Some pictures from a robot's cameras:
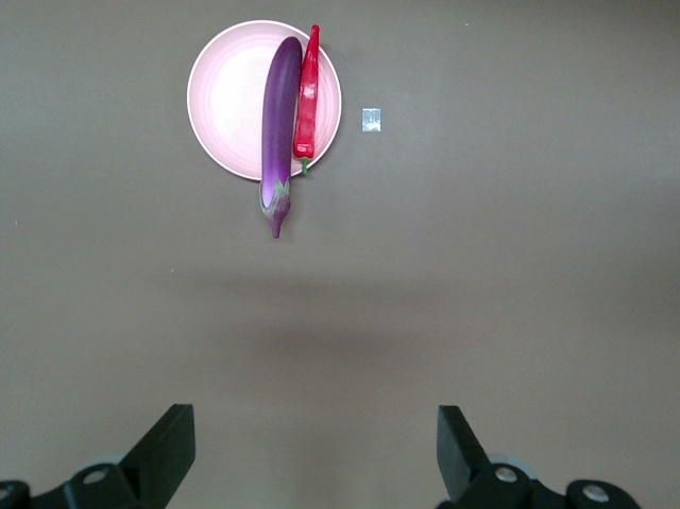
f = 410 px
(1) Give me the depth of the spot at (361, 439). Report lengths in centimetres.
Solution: 62.8 cm from the camera.
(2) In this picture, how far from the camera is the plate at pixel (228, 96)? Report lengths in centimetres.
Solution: That's 54.0 cm.
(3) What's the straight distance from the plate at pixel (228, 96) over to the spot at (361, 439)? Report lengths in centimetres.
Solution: About 52.9 cm, straight-line.
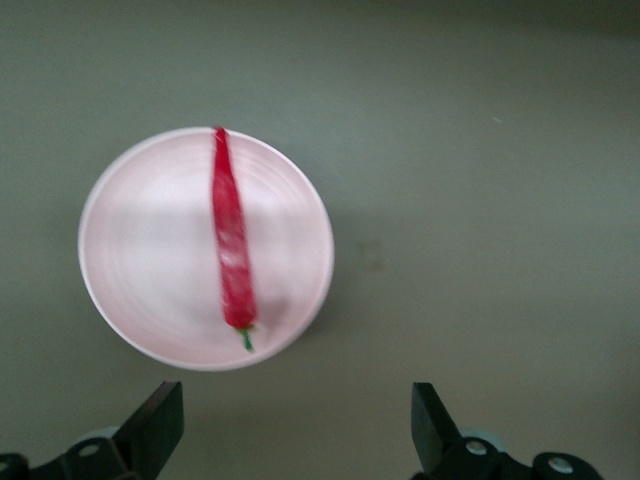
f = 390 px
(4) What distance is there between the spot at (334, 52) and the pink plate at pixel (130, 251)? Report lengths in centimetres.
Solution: About 23.8 cm, straight-line.
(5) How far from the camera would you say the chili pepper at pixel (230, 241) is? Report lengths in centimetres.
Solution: 32.5 cm or so.
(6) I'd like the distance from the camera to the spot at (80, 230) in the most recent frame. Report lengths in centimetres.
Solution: About 31.7 cm from the camera.
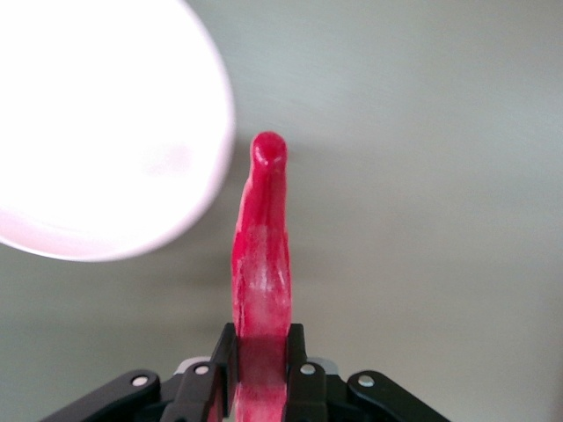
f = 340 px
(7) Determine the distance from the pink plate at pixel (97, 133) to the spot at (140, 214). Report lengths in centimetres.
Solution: Close to 6.3 cm.
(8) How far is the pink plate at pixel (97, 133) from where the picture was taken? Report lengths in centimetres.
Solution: Approximately 23.4 cm.
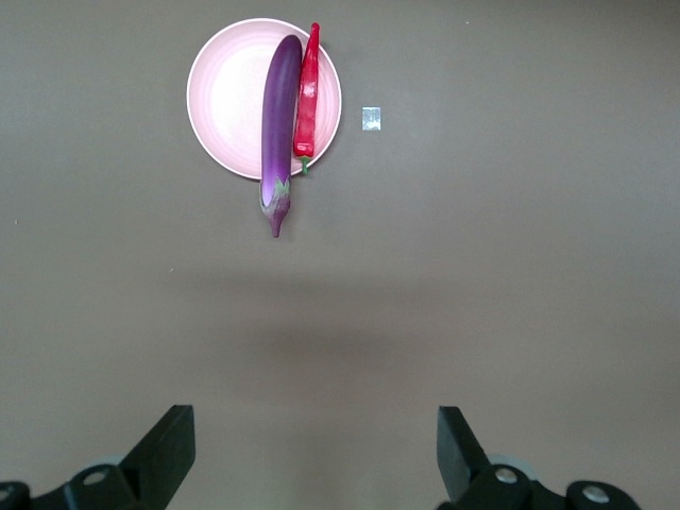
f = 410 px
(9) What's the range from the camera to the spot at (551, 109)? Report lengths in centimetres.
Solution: 54.9 cm.
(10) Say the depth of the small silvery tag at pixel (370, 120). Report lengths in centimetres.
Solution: I'd estimate 55.0 cm.
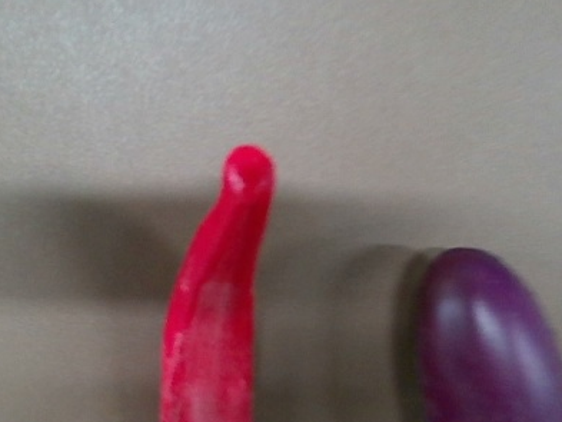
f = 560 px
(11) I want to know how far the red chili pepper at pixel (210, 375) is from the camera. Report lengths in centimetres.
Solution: The camera is 13.0 cm from the red chili pepper at pixel (210, 375).
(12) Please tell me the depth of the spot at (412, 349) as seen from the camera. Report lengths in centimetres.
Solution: The camera is 16.6 cm from the spot at (412, 349).
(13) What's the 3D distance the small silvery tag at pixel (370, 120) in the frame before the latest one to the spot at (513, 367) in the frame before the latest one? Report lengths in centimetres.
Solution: ~41.5 cm
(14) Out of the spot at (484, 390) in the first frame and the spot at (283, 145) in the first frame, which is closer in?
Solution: the spot at (283, 145) in the first frame
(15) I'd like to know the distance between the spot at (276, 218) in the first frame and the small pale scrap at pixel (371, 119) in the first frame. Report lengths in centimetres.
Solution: About 18.7 cm apart.
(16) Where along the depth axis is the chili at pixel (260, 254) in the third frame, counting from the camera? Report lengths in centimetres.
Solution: The depth is 13.5 cm.
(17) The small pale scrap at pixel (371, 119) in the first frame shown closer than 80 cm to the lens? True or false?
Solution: True.
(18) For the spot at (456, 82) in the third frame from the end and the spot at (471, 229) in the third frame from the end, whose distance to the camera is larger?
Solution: It's the spot at (471, 229) in the third frame from the end.
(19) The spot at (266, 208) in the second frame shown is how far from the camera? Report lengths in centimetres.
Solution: I'd estimate 32.9 cm.
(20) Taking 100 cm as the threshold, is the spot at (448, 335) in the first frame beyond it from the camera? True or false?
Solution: False.
